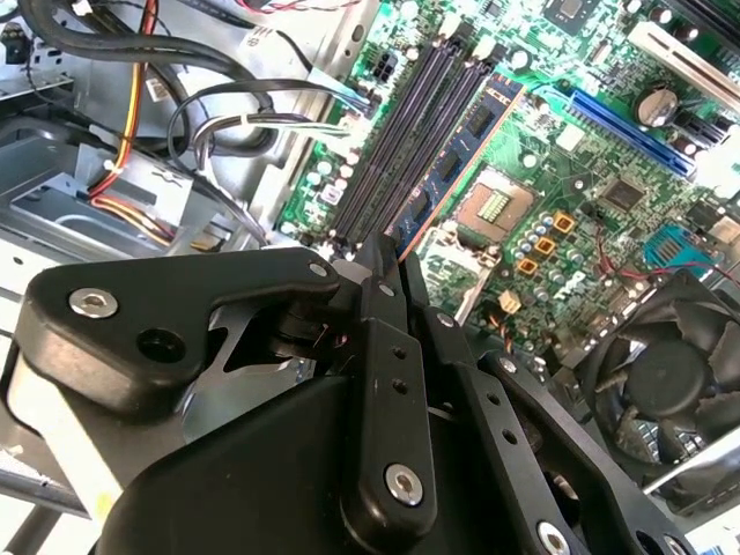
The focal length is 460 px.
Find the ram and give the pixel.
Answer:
(463, 150)

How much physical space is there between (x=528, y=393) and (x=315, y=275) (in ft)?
0.188

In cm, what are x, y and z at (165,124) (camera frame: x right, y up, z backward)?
(-12.3, 9.3, -27.7)

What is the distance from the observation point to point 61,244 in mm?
213

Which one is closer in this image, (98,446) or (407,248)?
(98,446)

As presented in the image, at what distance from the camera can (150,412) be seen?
0.216 ft

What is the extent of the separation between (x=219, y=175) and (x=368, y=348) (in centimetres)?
25.3

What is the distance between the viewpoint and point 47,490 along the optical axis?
0.750ft

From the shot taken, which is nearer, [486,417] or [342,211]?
[486,417]

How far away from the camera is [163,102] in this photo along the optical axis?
26.9 centimetres

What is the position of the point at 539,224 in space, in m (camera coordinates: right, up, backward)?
(0.111, 0.034, -0.297)

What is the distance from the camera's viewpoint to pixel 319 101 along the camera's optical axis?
10.86 inches

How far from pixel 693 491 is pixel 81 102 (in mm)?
400

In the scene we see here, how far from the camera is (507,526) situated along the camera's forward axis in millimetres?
64

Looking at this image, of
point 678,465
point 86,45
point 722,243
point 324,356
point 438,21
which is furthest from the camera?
point 722,243

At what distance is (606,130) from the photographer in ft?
0.877

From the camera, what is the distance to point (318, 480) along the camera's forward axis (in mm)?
65

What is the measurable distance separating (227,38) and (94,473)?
262mm

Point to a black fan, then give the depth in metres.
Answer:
(666, 382), 0.238 metres
